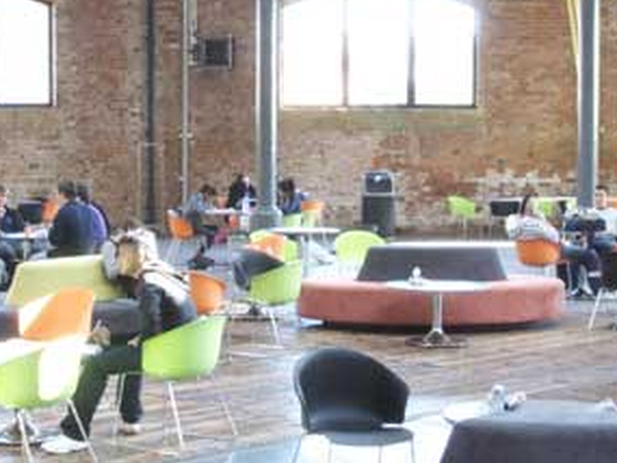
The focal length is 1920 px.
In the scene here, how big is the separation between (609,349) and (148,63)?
39.7 feet

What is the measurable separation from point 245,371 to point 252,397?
1.05 meters

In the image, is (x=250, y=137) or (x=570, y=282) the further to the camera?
(x=250, y=137)

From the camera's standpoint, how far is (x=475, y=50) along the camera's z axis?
23861 millimetres

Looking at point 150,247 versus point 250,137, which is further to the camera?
point 250,137

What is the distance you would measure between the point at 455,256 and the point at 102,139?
1020 cm

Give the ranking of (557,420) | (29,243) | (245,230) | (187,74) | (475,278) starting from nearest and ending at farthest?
(557,420)
(475,278)
(29,243)
(245,230)
(187,74)

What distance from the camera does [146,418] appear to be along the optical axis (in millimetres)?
9352

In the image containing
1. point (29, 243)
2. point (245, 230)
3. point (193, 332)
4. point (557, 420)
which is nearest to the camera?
point (557, 420)

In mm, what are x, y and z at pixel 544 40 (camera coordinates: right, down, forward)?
(2868, -2334, 23691)

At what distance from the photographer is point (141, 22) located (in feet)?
77.0

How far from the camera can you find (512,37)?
2375 centimetres

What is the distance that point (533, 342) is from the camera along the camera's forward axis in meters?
12.7

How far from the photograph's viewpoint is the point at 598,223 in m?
16.3

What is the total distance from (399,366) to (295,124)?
12.7 meters

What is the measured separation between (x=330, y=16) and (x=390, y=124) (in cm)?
154

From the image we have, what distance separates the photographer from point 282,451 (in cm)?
847

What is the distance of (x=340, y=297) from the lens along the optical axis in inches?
528

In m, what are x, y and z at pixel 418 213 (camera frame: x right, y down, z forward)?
(1.37, -0.23, 24.14)

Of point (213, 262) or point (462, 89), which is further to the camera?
point (462, 89)

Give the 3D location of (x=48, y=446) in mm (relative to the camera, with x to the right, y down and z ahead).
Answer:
(-1141, 947, 8384)

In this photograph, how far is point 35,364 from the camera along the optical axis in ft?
24.7

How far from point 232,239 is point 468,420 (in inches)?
611
